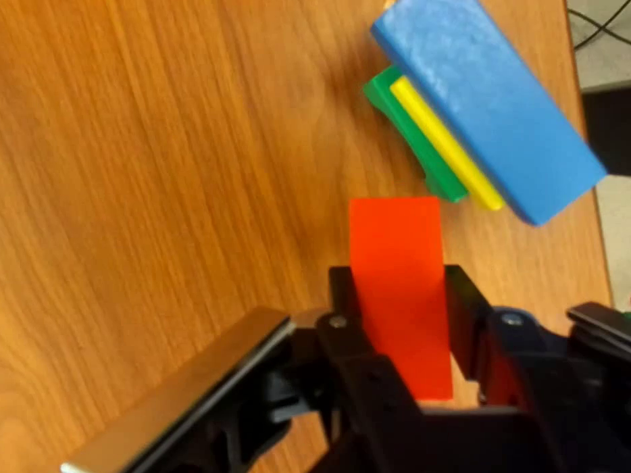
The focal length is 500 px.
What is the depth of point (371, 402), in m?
0.090
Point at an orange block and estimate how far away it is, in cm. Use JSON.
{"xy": [397, 259], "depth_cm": 16.4}
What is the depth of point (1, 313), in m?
0.235
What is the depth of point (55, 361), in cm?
24.0
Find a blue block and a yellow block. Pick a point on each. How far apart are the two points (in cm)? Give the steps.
Blue block: pixel (440, 38), depth ~ 15.9 cm
Yellow block: pixel (427, 122), depth ~ 18.1 cm
Difference in the image plane ~ 2.2 cm
Depth difference = 18.1 - 15.9 = 2.2 cm
Total distance = sqrt(difference in the image plane**2 + depth difference**2) = sqrt(2.2**2 + 2.2**2) = 3.1 cm
